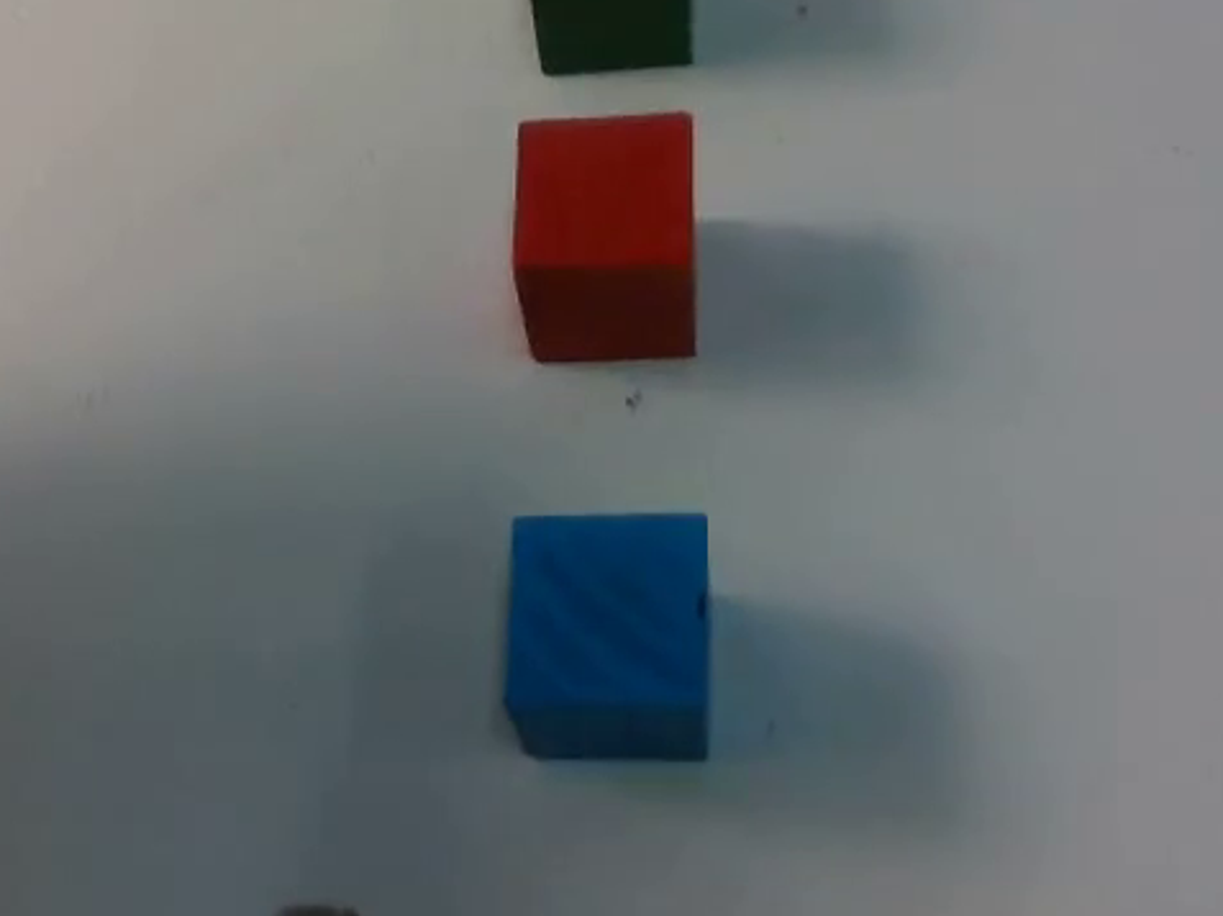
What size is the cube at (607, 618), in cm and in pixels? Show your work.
Actual size: about 6.4 cm
Edges: (607, 517), (607, 758)
Size in pixels = 758 - 517 = 241 px
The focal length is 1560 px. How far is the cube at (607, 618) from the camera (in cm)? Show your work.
Depth = focal length * actual size / size in pixels = 1560 * 6.4 / 241 = 41.4 cm
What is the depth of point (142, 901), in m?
0.424
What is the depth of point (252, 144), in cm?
52.6
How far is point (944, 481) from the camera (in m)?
0.433
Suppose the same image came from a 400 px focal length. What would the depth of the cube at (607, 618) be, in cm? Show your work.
Depth = focal length * actual size / size in pixels = 400 * 6.4 / 241 = 10.6 cm
